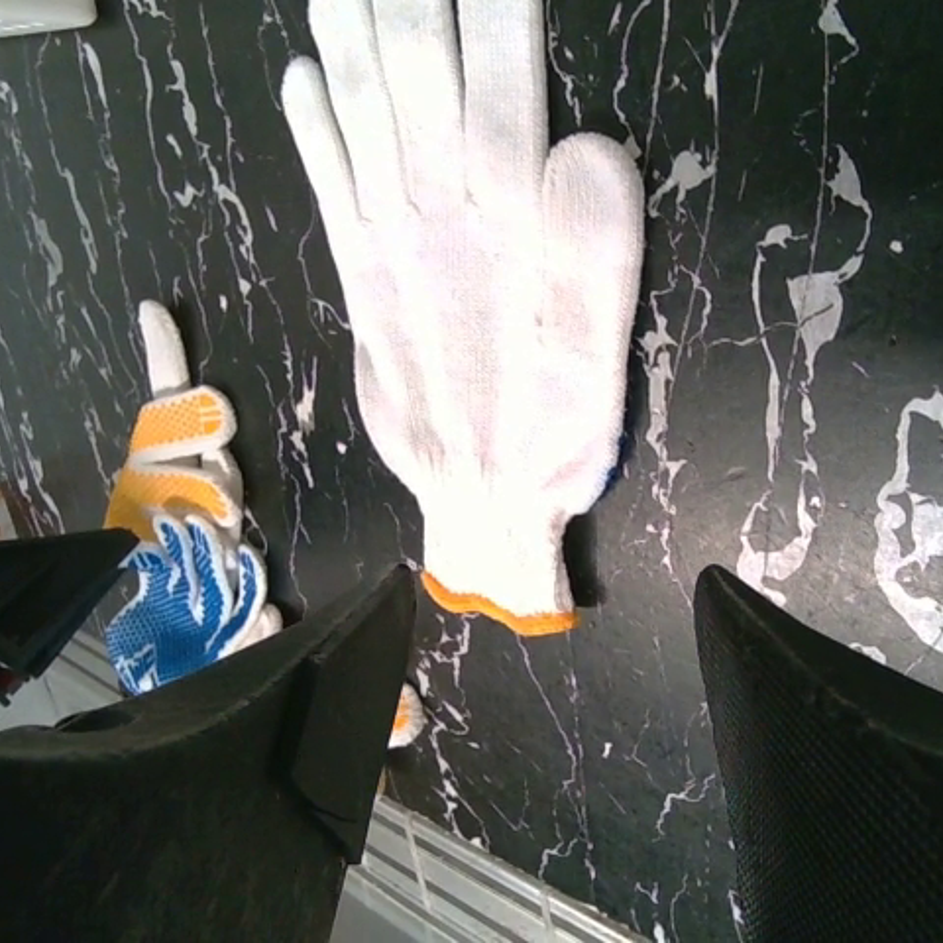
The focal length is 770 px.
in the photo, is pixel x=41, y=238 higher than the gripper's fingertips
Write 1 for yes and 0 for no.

1.

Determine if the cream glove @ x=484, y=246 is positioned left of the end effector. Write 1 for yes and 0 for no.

1

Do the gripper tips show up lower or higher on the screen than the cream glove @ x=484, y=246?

In the image, the gripper tips appear lower than the cream glove @ x=484, y=246.

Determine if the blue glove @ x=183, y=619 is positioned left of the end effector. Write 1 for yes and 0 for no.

1

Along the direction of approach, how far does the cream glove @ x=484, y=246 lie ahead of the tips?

I'd say 12.7 cm.

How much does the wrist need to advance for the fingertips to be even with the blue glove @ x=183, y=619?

About 13.4 cm along the axis.

